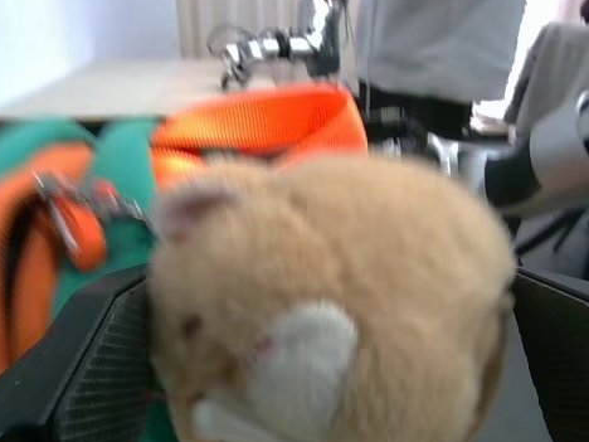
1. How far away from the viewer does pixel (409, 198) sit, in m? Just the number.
0.084
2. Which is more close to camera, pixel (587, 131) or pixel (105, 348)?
pixel (105, 348)
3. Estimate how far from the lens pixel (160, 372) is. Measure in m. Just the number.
0.087
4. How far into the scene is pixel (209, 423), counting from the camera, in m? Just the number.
0.083
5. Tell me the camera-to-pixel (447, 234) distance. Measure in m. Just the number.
0.082
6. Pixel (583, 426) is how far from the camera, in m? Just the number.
0.074
